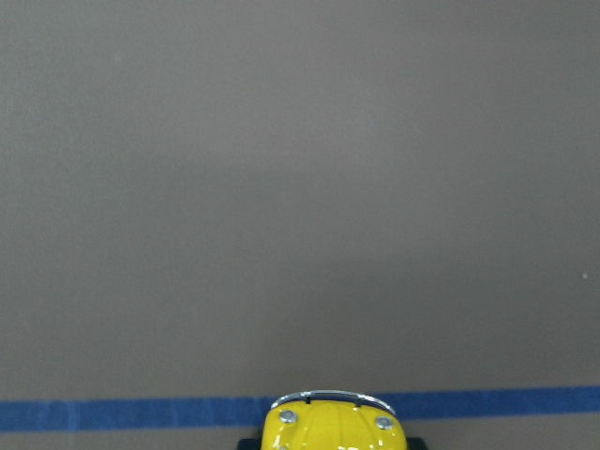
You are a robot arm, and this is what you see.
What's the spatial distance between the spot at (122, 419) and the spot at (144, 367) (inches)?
0.7 in

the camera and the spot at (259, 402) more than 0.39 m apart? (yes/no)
No

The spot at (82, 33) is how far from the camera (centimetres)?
19.1 cm

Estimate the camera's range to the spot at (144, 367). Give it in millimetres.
157 mm

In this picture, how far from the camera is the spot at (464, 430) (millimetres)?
166 mm

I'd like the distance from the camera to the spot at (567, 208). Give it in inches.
7.9 in

